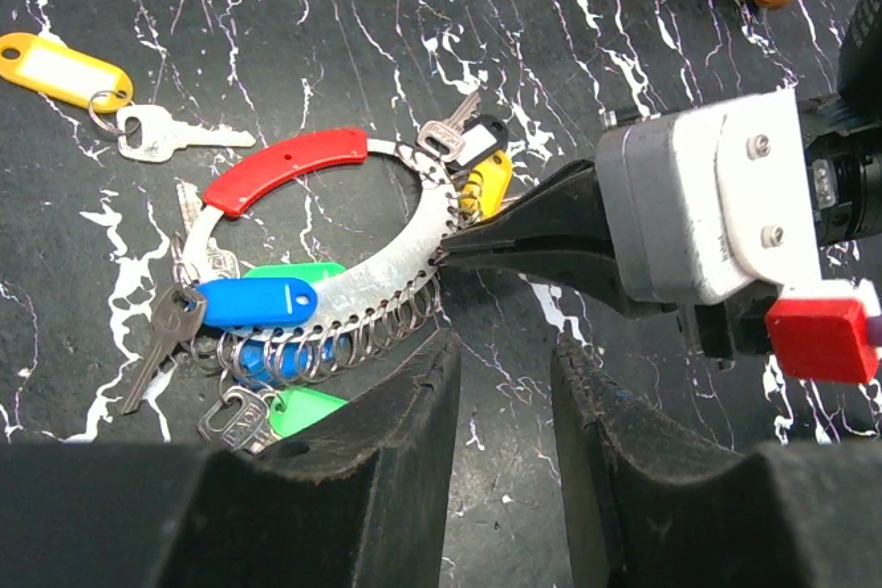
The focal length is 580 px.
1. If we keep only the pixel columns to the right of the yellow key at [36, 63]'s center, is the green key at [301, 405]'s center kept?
yes
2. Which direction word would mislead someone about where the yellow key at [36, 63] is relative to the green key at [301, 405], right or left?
right
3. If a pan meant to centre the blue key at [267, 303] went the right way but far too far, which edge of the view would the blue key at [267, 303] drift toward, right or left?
right
